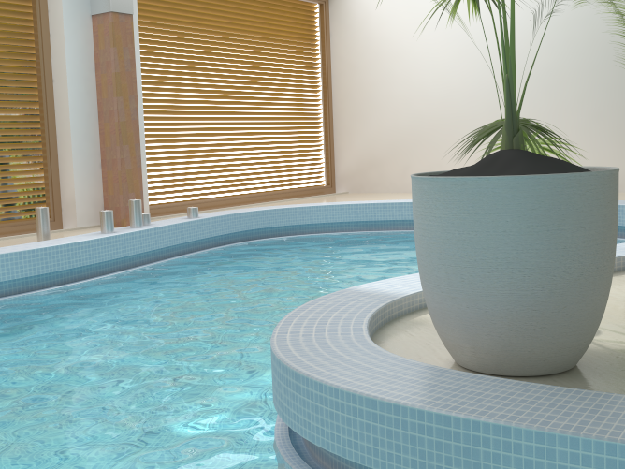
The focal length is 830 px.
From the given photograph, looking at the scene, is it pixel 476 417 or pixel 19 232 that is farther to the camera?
pixel 19 232

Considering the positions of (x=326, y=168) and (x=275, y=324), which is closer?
(x=275, y=324)

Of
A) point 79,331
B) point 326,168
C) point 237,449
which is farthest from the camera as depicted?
point 326,168

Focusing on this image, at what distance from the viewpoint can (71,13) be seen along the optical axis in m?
8.27

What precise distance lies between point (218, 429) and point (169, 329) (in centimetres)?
180

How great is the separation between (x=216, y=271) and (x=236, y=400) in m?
3.64

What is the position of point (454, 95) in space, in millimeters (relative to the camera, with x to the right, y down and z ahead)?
(1979, -1951, 11697)

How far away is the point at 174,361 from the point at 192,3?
7.45m

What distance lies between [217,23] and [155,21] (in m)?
1.17

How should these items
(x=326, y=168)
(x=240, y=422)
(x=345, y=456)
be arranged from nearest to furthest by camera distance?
(x=345, y=456), (x=240, y=422), (x=326, y=168)

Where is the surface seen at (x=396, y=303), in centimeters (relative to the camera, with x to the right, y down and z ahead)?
(36, 30, 361)

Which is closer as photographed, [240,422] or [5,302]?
[240,422]

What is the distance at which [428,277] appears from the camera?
8.90 ft

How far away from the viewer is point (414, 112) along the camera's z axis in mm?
12066

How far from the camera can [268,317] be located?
497cm

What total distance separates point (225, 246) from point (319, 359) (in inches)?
239

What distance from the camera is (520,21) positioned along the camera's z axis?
36.3 feet

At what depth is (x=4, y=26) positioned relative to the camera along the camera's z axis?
26.8 ft

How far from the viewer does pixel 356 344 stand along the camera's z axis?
2.84m

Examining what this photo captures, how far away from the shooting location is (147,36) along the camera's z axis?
985 centimetres

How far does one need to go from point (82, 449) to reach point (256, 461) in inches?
25.0

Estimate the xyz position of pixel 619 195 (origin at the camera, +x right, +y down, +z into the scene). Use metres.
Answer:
(3.70, -0.47, 10.18)

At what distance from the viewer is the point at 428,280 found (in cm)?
272
